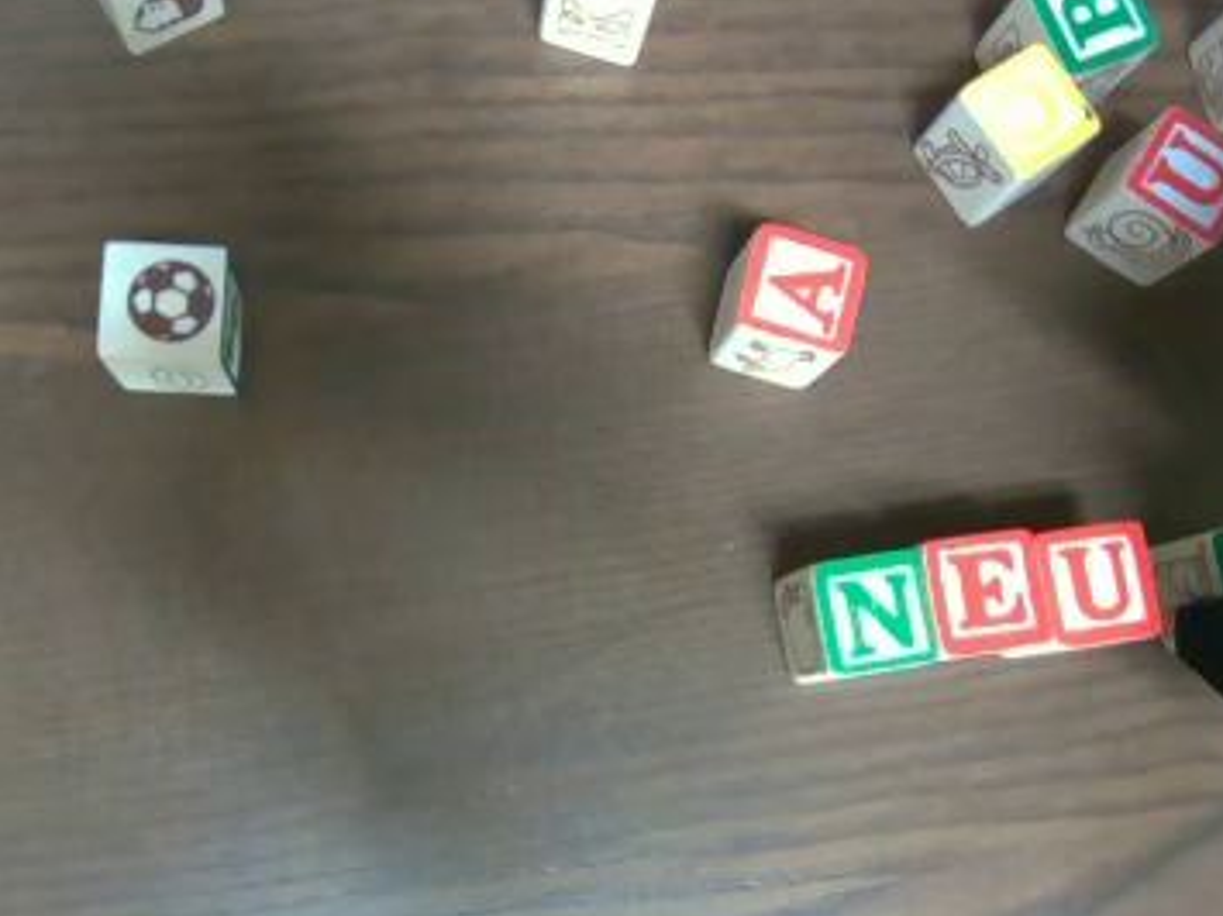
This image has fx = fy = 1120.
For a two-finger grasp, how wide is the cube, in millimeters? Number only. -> 34
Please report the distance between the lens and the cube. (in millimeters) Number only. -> 287
